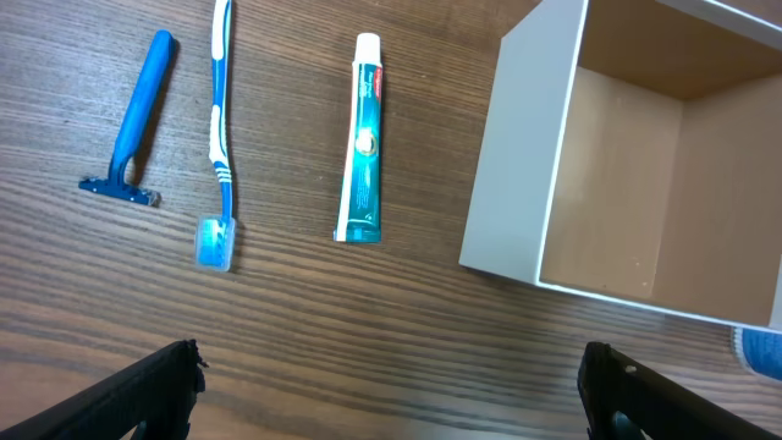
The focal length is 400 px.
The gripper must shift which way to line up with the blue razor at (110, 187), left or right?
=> left
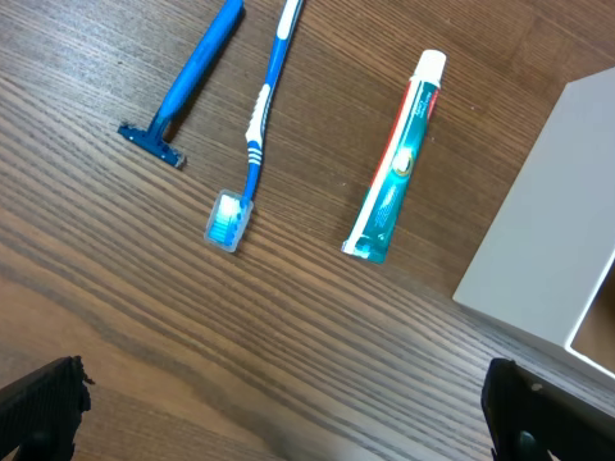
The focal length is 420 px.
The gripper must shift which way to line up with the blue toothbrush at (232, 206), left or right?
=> left
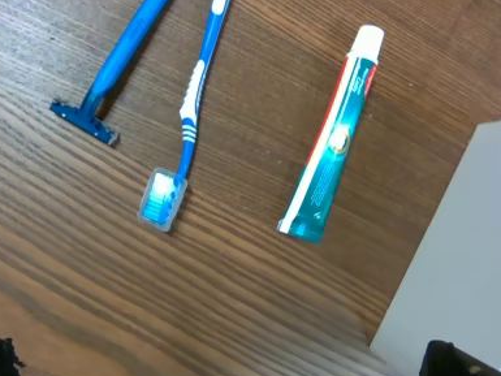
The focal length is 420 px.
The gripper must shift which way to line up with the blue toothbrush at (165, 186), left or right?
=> left
